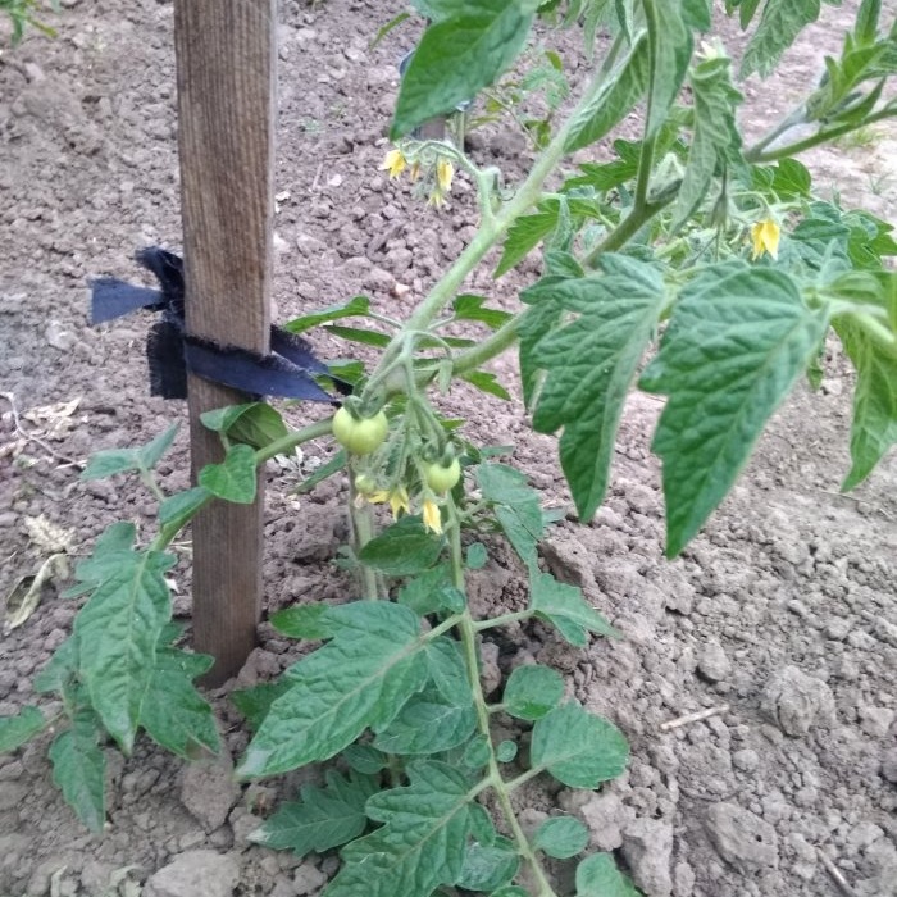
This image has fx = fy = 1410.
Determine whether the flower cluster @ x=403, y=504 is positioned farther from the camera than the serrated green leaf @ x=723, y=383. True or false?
true

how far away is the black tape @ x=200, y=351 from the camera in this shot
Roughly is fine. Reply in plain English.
The camera is 60 cm from the black tape @ x=200, y=351.

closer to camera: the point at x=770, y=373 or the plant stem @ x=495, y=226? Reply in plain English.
That's the point at x=770, y=373.

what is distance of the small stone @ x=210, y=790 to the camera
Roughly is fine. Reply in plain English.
Maybe 64 cm.

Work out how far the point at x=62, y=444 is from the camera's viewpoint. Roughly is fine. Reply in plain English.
82 cm or so.

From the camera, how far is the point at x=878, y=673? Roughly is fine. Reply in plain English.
Around 71 cm.

